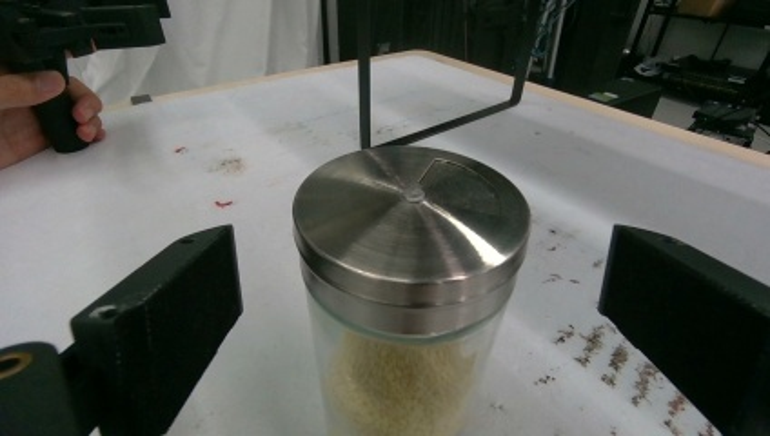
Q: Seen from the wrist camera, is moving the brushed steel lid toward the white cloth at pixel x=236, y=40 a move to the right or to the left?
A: Left.
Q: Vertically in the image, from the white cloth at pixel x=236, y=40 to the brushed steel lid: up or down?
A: Down.
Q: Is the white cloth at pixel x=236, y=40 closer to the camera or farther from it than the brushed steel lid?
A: Farther.
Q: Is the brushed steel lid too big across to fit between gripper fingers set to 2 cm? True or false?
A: True.
